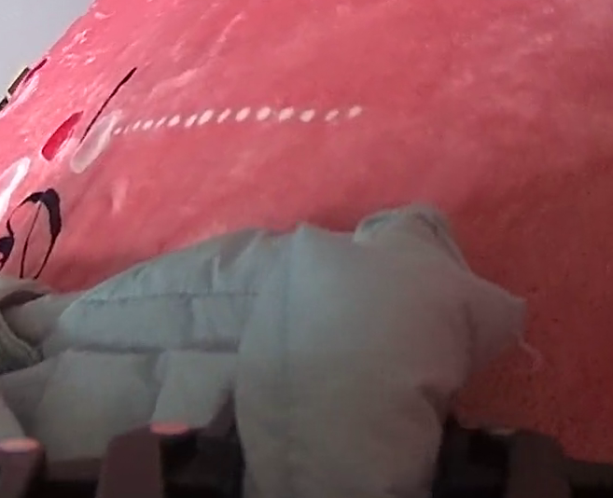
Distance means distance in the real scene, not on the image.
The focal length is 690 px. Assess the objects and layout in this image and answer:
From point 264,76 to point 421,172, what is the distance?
15.1cm

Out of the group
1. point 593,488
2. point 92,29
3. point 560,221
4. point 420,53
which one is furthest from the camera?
point 92,29

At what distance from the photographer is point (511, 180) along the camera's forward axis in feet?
0.703

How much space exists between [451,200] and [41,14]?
167.4 centimetres

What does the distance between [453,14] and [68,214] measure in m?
0.265

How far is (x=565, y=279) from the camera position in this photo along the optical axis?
180 mm

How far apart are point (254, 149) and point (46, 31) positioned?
5.047ft

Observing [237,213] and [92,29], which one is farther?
[92,29]

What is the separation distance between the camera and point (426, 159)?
0.809 feet

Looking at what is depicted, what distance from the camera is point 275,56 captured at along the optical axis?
37.2 centimetres

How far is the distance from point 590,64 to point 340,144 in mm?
107

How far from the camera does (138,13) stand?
64.8cm

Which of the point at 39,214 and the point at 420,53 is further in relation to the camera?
the point at 39,214

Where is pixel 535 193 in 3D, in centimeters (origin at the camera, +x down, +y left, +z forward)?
(-1.7, -7.0, 20.5)

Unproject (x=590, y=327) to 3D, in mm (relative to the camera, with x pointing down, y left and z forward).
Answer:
(20, -72, 166)

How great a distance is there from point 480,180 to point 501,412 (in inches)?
3.34

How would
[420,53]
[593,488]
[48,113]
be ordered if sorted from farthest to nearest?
[48,113] → [420,53] → [593,488]

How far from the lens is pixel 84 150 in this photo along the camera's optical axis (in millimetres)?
482

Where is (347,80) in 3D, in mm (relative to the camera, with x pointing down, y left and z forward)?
(-77, -18, 313)

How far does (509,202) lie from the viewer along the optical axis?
0.209 meters

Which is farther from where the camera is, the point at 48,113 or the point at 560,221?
the point at 48,113

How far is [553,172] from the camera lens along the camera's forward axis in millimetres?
205

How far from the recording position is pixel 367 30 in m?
0.330
